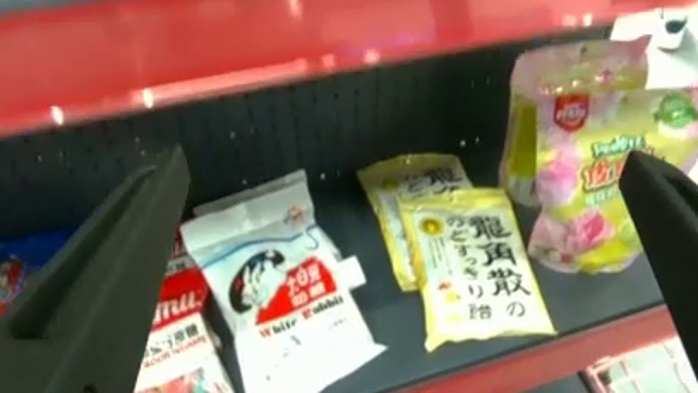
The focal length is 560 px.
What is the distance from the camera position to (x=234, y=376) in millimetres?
544

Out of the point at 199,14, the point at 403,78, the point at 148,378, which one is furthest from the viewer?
the point at 403,78

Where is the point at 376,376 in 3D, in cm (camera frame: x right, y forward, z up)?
(2.7, 54.0, -17.3)

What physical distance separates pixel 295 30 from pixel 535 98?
1.191 ft

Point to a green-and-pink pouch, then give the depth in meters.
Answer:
(599, 157), 0.537 meters

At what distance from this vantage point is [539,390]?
0.933 m

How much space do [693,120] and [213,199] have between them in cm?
52.3

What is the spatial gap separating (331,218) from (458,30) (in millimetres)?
452

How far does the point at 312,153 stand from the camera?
68.7cm

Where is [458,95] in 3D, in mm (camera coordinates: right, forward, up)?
(137, 694, 125)

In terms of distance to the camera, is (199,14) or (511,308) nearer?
(199,14)

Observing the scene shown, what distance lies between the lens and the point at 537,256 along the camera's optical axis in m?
0.628

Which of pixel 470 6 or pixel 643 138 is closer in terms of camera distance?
pixel 470 6

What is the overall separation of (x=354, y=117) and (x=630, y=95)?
0.980 ft

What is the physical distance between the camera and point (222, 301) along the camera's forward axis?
21.95 inches

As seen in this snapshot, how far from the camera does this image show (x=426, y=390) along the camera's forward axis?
1.762 ft

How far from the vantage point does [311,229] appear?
0.608 metres

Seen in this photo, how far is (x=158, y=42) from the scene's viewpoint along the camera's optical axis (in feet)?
0.714
